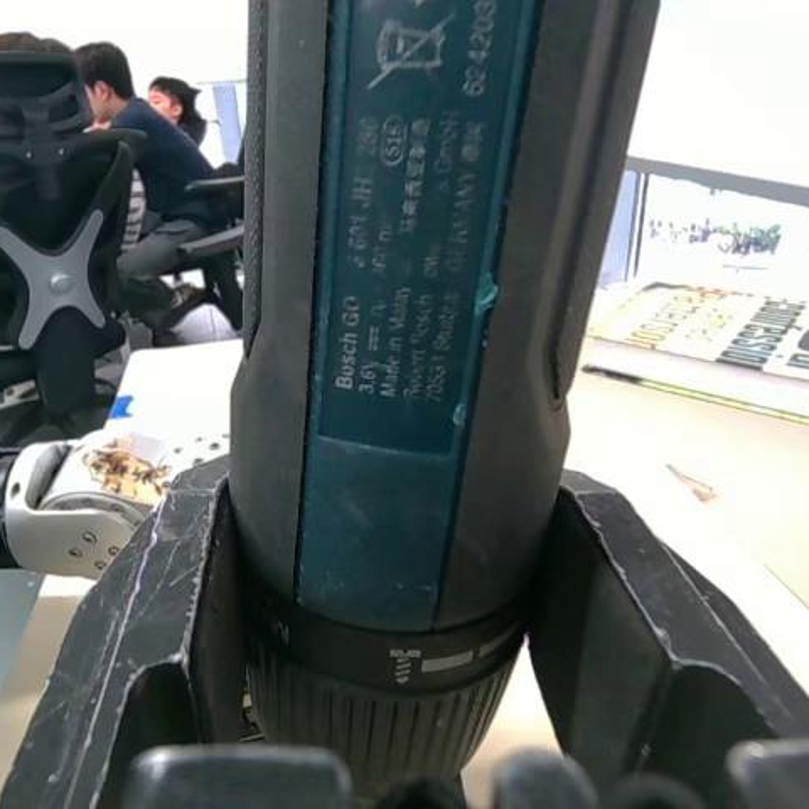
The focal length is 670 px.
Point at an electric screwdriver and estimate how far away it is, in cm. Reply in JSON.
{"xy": [439, 142], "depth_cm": 5.6}
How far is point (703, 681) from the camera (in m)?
0.057
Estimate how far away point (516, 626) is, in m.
0.079
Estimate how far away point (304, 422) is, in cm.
6.4
